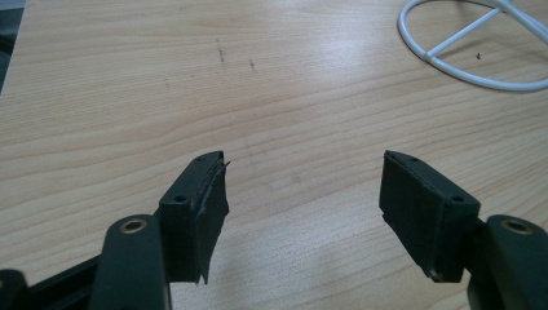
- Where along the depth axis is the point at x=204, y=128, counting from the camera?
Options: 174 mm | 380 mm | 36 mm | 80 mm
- 174 mm
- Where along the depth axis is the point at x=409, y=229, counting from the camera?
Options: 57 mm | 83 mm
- 83 mm
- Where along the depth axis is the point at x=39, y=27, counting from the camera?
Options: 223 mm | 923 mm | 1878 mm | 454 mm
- 223 mm
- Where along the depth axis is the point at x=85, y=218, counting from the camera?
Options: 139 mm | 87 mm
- 139 mm
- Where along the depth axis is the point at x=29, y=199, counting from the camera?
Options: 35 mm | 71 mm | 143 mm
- 143 mm
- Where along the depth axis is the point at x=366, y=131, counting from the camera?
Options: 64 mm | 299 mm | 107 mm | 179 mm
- 179 mm
